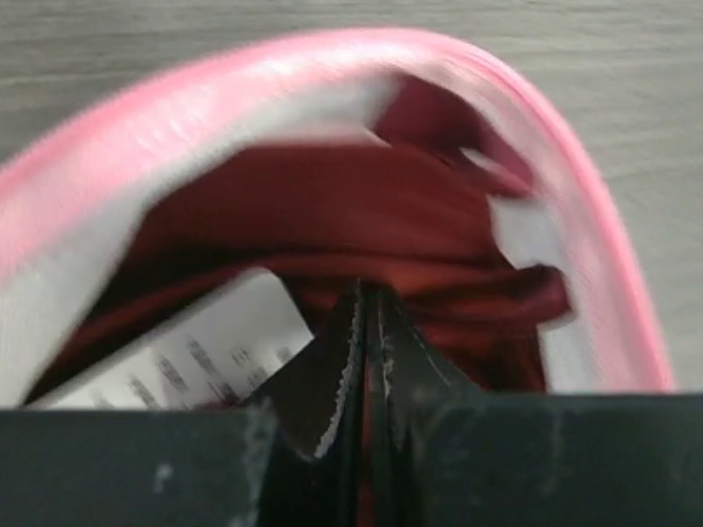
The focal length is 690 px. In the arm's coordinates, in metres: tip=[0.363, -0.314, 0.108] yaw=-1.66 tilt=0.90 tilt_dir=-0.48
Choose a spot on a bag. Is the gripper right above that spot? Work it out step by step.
Bag: at (267, 175)
Going straight down, the gripper lands at: (337, 288)
Offset right in the picture ≈ -0.018 m
Offset up in the picture ≈ 0.028 m
Picture right, in the arm's axes = (cos(yaw), sin(yaw)) = (cos(-1.66), sin(-1.66)) = (-0.089, -0.996)
Picture up, in the arm's axes = (-sin(yaw), cos(yaw)) = (0.996, -0.089)
Move = offset right * picture right + offset up * picture up = -0.018 * (-0.089, -0.996) + 0.028 * (0.996, -0.089) = (0.029, 0.015) m
New position = tip + move = (0.363, -0.314) + (0.029, 0.015) = (0.392, -0.299) m
Distance to move = sqrt(0.029^2 + 0.015^2) = 0.033 m
Lined up (within 0.02 m)? 0.033 >= 0.02, so no
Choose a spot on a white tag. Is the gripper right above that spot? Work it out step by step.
White tag: at (220, 349)
Going straight down, the gripper lands at: (337, 288)
Offset right in the picture ≈ -0.029 m
Offset up in the picture ≈ -0.012 m
Picture right, in the arm's axes = (cos(yaw), sin(yaw)) = (cos(-1.66), sin(-1.66)) = (-0.089, -0.996)
Picture up, in the arm's axes = (-sin(yaw), cos(yaw)) = (0.996, -0.089)
Move = offset right * picture right + offset up * picture up = -0.029 * (-0.089, -0.996) + (-0.012) * (0.996, -0.089) = (-0.009, 0.030) m
New position = tip + move = (0.363, -0.314) + (-0.009, 0.030) = (0.354, -0.284) m
Distance to move = sqrt((-0.009)^2 + 0.030^2) = 0.031 m
Lined up (within 0.02 m)? 0.031 >= 0.02, so no
